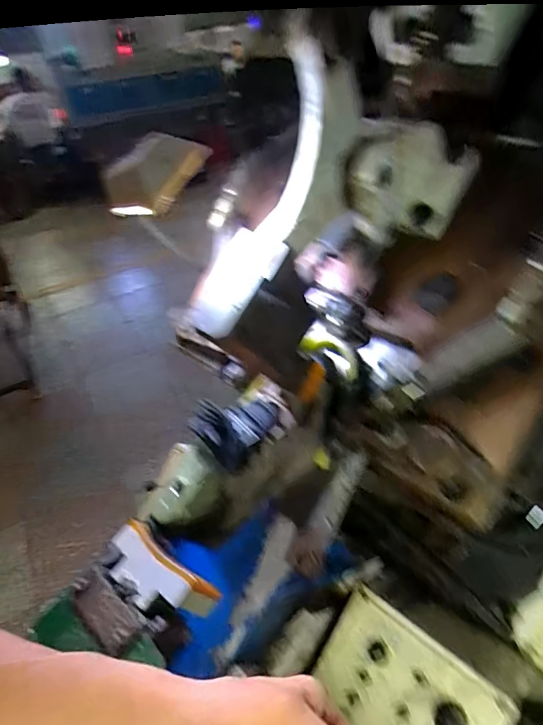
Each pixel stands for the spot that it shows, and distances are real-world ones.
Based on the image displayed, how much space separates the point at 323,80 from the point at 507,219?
216 millimetres

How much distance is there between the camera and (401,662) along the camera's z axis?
60.5cm

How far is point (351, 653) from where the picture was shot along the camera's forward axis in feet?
2.085

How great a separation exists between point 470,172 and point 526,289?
0.549ft

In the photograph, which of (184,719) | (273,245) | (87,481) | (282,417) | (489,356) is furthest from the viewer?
(87,481)

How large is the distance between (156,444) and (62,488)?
0.509 m

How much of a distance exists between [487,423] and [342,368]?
0.193m

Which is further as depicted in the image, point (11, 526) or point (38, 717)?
point (11, 526)

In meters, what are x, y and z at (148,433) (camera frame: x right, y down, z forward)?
(-0.563, 0.322, 2.045)

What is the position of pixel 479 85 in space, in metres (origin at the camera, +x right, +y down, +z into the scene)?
(0.238, -0.317, 0.513)

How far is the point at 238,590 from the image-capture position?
2.215ft

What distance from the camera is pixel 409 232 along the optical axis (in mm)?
467

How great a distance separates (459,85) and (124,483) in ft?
6.047

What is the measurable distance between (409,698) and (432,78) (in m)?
0.750

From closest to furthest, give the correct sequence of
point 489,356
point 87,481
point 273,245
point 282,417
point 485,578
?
1. point 489,356
2. point 273,245
3. point 282,417
4. point 485,578
5. point 87,481

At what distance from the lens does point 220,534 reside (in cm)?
51.0

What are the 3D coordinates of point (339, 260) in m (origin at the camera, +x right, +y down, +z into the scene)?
(0.071, -0.107, 0.472)

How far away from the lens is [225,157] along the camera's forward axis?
55.3 cm

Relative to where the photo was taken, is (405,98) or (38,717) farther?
(405,98)

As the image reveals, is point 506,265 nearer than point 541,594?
Yes

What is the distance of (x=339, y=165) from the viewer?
0.406 meters

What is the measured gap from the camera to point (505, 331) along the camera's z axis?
388 millimetres

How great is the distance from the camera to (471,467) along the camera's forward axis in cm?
38.4
